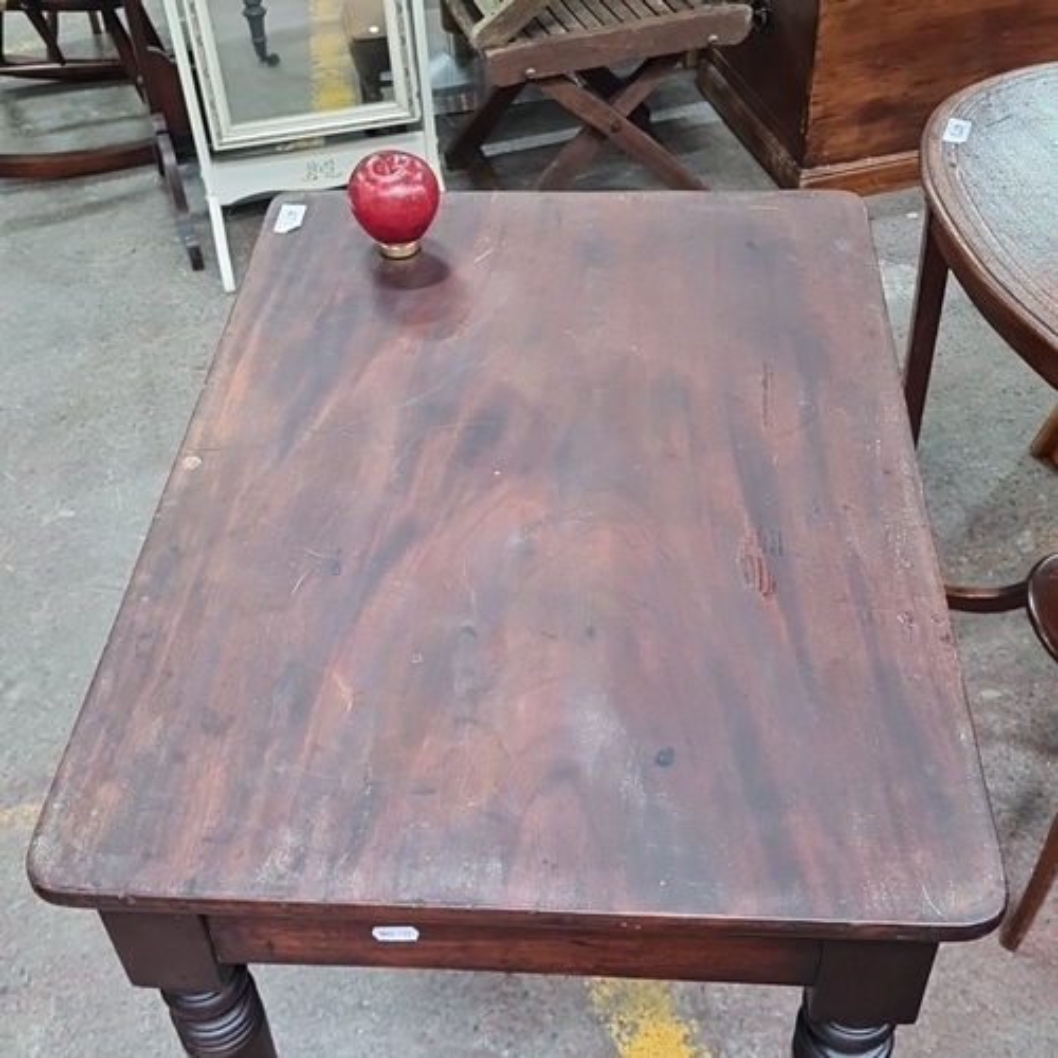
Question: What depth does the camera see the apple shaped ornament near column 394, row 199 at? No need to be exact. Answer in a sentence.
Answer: From the viewpoint of this photo, the apple shaped ornament near column 394, row 199 is 215 cm away.

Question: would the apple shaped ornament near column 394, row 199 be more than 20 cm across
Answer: Nope.

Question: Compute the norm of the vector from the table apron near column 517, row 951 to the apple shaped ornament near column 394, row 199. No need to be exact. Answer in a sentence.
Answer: The segment joining the table apron near column 517, row 951 and the apple shaped ornament near column 394, row 199 has a length of 88 cm.

